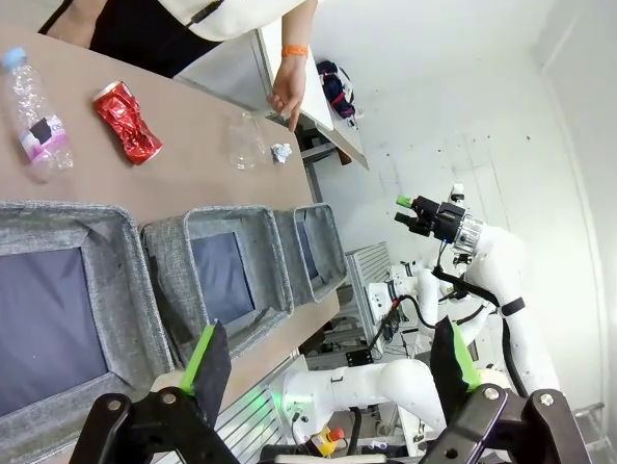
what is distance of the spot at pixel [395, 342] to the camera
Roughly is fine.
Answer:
8 feet
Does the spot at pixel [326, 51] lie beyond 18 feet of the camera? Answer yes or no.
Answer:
No
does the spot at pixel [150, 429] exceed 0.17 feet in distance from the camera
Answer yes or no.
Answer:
Yes
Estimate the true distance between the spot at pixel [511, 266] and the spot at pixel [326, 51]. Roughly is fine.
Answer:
8 feet
